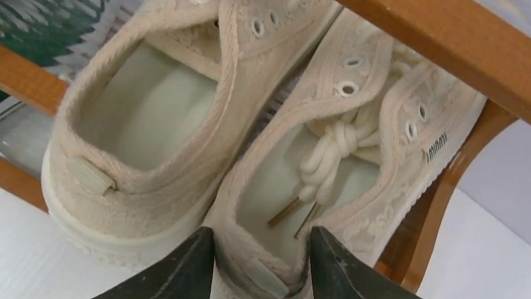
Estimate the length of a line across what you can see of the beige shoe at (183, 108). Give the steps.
Physical size: about 6.3 cm
Edge pixels: (98, 53), (239, 145)
Apparent size = sqrt((239 - 98)^2 + (145 - 53)^2) = 168 px
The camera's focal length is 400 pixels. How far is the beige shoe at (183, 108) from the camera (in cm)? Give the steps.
Depth = focal length * physical size / apparent size = 400 * 6.3 / 168 = 15.0 cm
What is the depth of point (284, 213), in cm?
16.1
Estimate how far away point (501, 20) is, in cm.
11.3
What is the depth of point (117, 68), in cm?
15.7
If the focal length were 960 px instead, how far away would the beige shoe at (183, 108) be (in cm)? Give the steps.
Depth = focal length * physical size / apparent size = 960 * 6.3 / 168 = 36.0 cm
